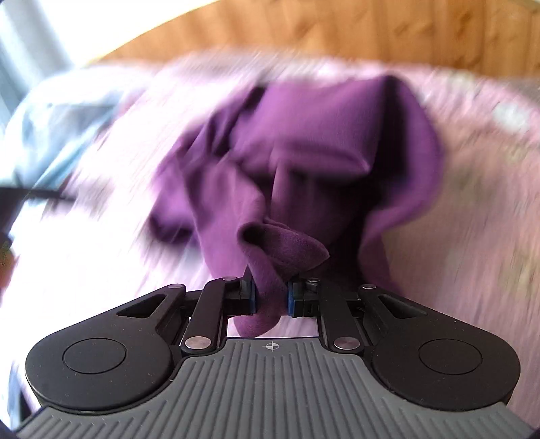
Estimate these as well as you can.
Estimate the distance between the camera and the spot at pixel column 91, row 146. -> 56.9 cm
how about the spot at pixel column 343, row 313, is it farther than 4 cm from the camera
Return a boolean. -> true
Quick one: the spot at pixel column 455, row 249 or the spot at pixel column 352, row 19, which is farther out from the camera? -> the spot at pixel column 352, row 19
